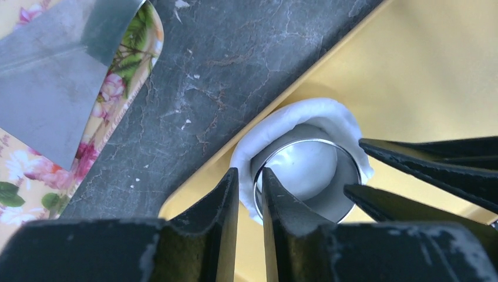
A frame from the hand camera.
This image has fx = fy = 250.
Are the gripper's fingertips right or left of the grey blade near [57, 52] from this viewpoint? right
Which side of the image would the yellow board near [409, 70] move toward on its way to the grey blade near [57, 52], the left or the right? left
